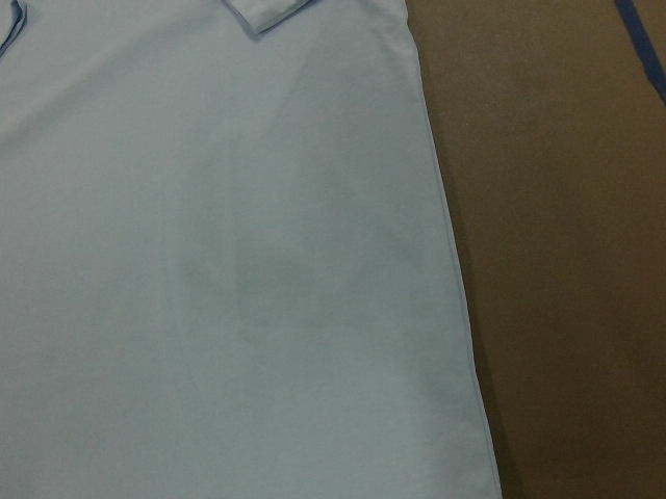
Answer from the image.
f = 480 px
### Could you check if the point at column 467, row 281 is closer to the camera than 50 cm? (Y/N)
Y

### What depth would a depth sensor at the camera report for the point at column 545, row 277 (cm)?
about 27.3 cm

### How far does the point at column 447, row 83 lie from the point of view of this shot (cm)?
about 32.5 cm

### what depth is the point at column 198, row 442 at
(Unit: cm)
about 29.8 cm

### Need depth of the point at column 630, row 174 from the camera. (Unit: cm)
about 27.7 cm

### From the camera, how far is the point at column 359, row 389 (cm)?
about 28.1 cm

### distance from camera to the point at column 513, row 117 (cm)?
about 30.6 cm

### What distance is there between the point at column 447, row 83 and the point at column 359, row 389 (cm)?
about 20.8 cm

